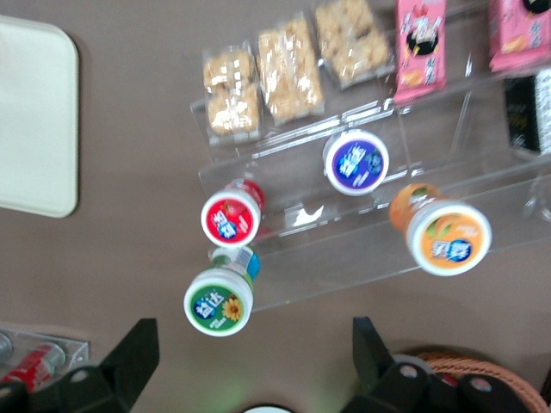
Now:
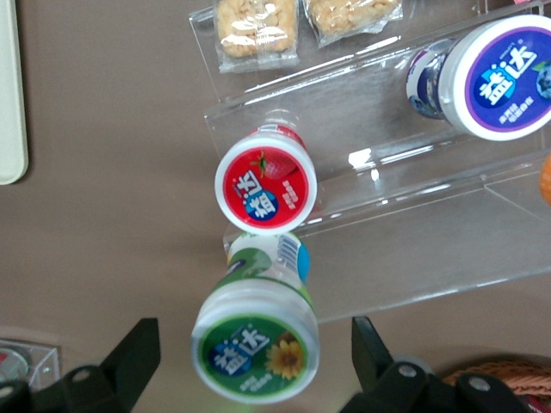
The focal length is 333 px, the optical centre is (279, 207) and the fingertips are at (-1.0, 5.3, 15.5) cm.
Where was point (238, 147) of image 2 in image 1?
[213, 197]
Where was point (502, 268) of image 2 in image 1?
[379, 269]
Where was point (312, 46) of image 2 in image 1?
[271, 124]
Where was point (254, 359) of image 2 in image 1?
[216, 309]
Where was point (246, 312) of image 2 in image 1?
[212, 283]
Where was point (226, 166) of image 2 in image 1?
[207, 208]
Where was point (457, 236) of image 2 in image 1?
[352, 249]
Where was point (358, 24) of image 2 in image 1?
[297, 113]
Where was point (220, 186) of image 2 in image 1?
[204, 219]
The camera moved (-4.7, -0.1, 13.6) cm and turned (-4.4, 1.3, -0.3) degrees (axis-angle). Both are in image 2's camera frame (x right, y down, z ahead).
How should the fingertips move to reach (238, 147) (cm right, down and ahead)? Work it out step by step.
In image 1: (213, 197)
Lens distortion: small
With the camera's turn undone = (213, 197) rotated by (4.4, -1.3, 0.3) degrees = (205, 171)
Shift in x = 205 - 238 = -33 px
Pixels from centre = 205 - 279 = -74 px
Depth = (focal length * move right - pixels from centre * move ahead) / shift = (333 * (-4.7) - (-74) * 13.6) / (-33) = (-1565.1 - (-1006.4)) / (-33) = -558.7 / (-33) = 16.9 cm
Right of the camera = (x - centre x) * depth / focal length = (238 - 279) * 16.9 / 333 = -2.1 cm
Down from the camera = (y - centre y) * depth / focal length = (147 - 207) * 16.9 / 333 = -3.0 cm
From the fingertips = (right, down, depth) - fingertips = (-2.1, -3.0, 16.9) - (-1.0, 5.3, 15.5) = (-1.1, -8.3, 1.4) cm
Would closing now pinch that exact spot? no
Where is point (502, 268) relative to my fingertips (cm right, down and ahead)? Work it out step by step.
In image 1: (379, 269)
Lens distortion: small
With the camera's turn undone = (379, 269) rotated by (4.4, -1.3, 0.3) degrees = (369, 243)
Shift in x = 369 - 502 = -133 px
Pixels from centre = 369 - 279 = 90 px
Depth = (focal length * move right - pixels from centre * move ahead) / shift = (333 * (-4.7) - 90 * 13.6) / (-133) = (-1565.1 - 1224) / (-133) = -2789.1 / (-133) = 21.0 cm
Right of the camera ≈ 14.3 cm
Down from the camera ≈ 4.0 cm
From the fingertips = (right, down, depth) - fingertips = (14.3, 4.0, 21.0) - (-1.0, 5.3, 15.5) = (15.3, -1.3, 5.5) cm
Would closing now pinch that exact spot? no
